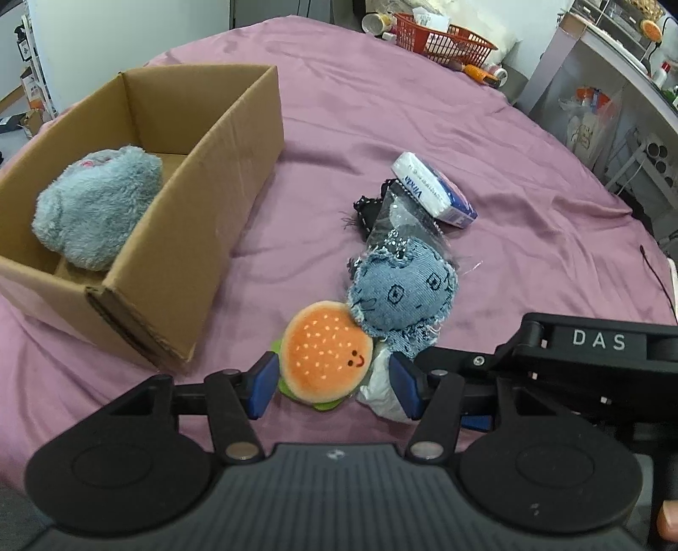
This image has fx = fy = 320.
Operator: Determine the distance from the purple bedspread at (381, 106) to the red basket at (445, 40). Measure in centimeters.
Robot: The distance is about 31.3 cm.
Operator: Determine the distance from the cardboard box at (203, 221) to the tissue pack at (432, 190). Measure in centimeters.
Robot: The distance is about 13.9 cm.
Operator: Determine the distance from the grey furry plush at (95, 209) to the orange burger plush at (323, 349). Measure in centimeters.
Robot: The distance is about 15.7 cm.
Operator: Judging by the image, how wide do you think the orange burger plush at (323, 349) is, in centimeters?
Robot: The orange burger plush at (323, 349): about 4.6 cm.
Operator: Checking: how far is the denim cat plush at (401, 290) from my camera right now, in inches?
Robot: 6.2 in or so.
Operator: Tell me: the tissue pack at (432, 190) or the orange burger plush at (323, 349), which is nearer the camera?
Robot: The orange burger plush is in front.
